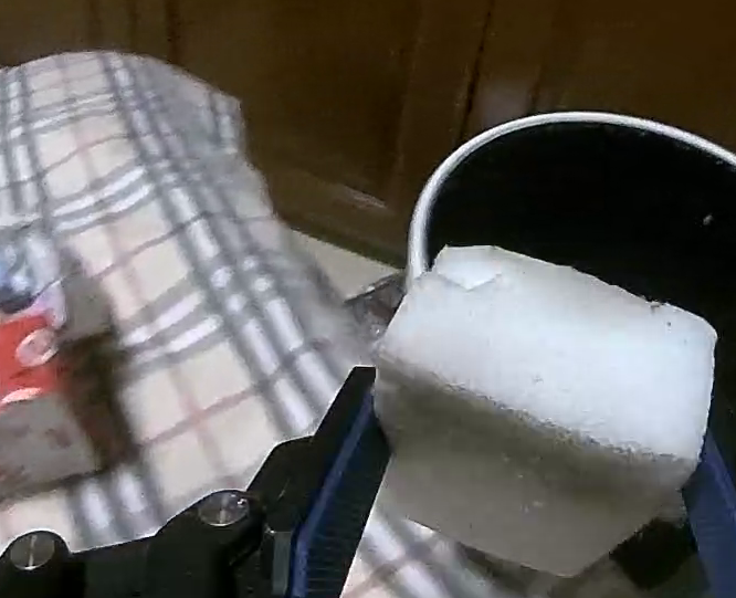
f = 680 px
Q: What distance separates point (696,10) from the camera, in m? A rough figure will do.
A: The camera is 0.52 m from point (696,10).
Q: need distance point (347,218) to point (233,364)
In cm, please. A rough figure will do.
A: My estimate is 66 cm.
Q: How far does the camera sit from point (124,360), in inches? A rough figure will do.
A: About 9 in from the camera.
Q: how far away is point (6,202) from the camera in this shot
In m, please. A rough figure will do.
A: It's 0.28 m away.
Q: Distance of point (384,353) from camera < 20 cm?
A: Yep
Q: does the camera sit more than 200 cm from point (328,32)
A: Nope
